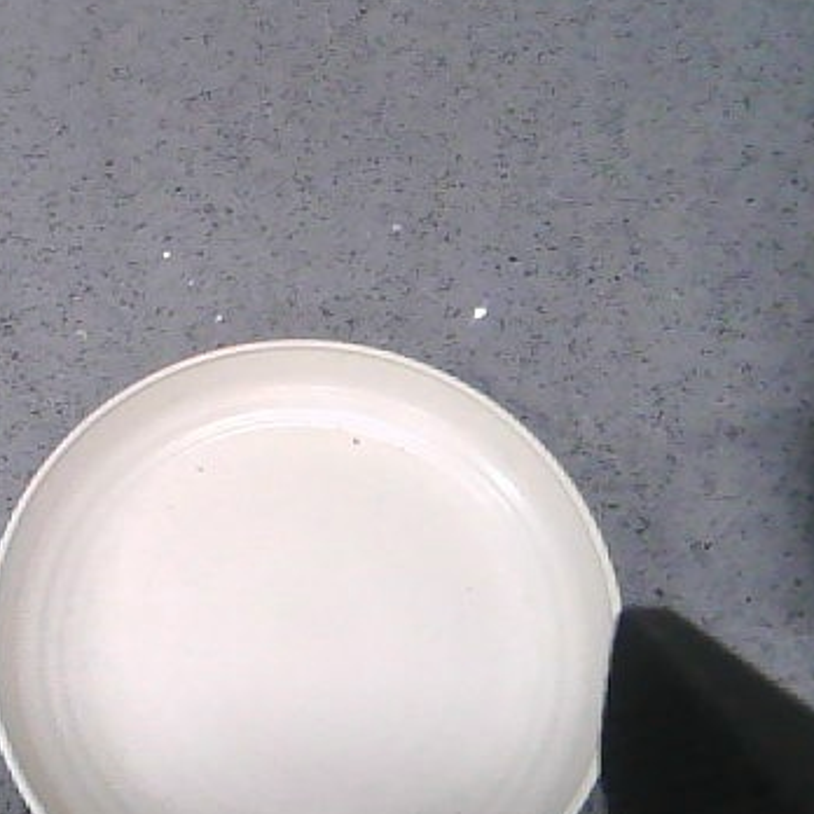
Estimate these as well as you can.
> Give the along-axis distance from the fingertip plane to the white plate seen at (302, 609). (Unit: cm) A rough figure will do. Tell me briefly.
About 22 cm.
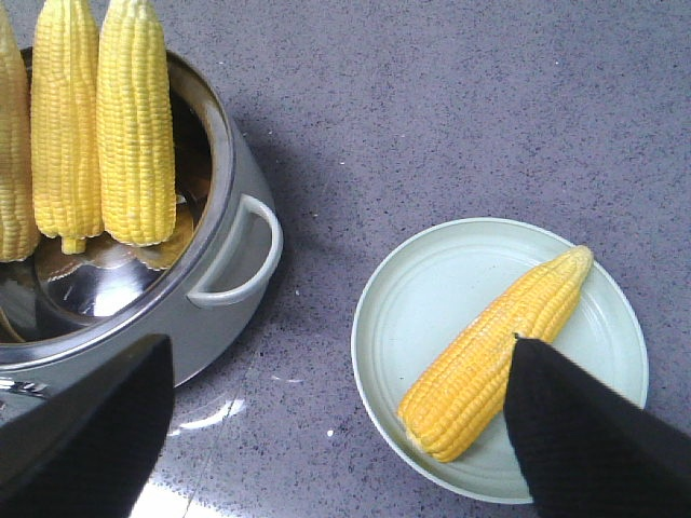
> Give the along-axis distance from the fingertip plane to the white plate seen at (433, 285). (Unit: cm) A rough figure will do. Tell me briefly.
About 27 cm.
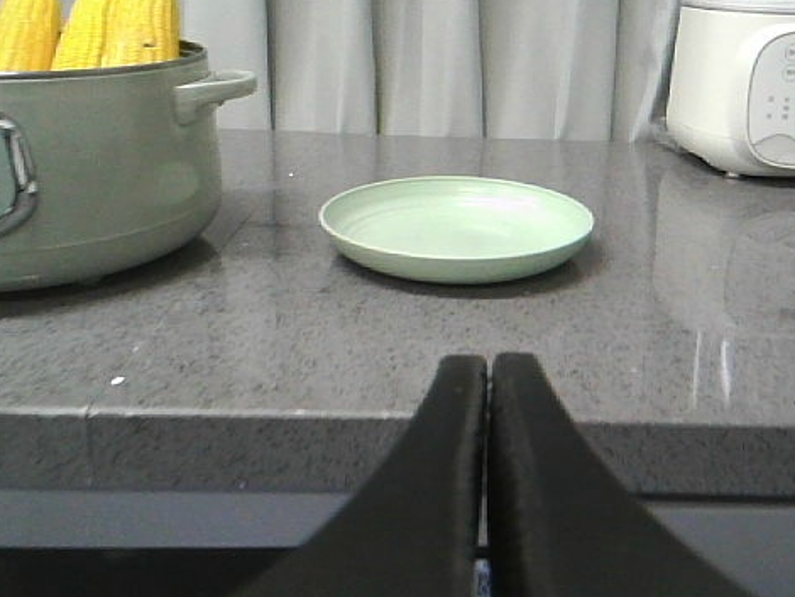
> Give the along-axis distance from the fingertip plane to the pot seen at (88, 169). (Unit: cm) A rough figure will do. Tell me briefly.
About 36 cm.
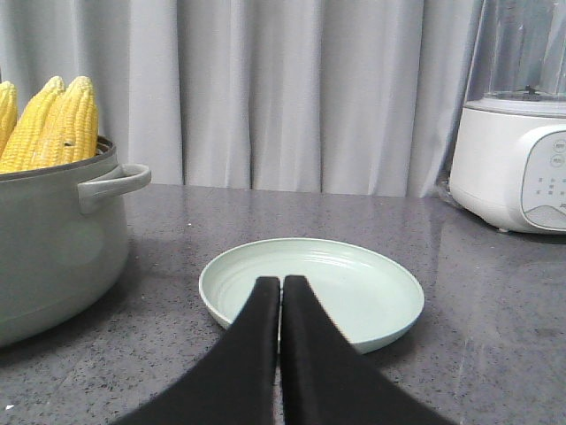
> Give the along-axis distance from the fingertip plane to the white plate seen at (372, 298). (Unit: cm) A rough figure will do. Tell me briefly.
About 24 cm.
